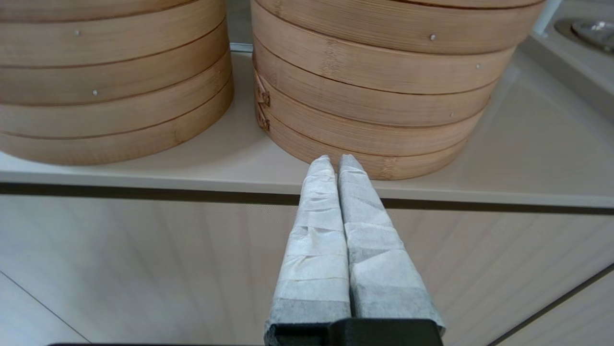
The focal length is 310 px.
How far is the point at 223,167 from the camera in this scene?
12.71 inches

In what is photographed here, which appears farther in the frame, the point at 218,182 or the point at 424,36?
the point at 218,182

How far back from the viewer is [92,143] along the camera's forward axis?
0.966 ft

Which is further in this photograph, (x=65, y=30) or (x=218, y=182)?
(x=218, y=182)

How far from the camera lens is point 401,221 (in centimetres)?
35.7

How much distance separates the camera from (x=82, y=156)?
30.1 centimetres

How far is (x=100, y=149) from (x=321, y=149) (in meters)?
0.218

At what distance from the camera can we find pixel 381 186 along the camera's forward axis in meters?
0.328

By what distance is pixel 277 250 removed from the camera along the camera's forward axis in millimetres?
389

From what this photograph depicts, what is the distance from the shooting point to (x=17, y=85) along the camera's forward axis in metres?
0.245

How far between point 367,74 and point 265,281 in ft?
1.083

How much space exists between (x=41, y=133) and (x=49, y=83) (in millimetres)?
61

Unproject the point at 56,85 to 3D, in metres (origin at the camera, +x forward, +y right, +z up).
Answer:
(0.249, -0.206, 0.073)

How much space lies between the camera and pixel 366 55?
0.238m

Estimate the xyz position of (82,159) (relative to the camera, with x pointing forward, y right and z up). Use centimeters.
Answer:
(30.4, -22.6, 1.5)

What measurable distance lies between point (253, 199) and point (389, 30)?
0.206 m
